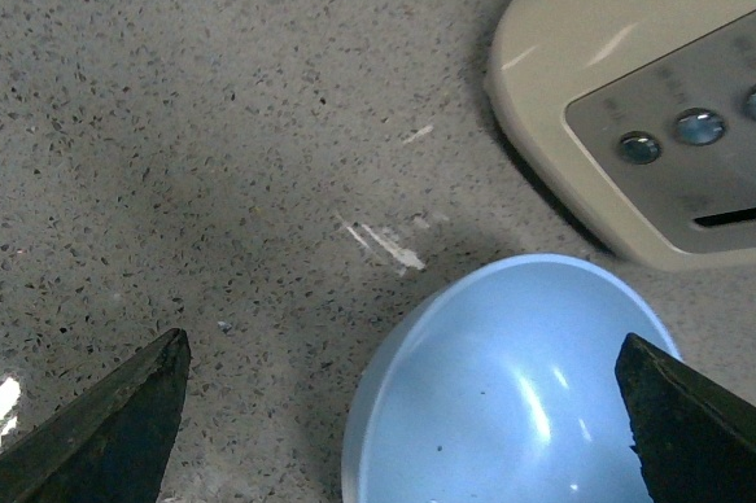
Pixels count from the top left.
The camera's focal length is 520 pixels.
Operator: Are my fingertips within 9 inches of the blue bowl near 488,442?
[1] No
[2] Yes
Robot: 2
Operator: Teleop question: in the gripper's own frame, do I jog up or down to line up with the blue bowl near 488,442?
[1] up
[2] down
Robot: 2
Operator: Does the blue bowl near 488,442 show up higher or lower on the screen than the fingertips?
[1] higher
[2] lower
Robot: 2
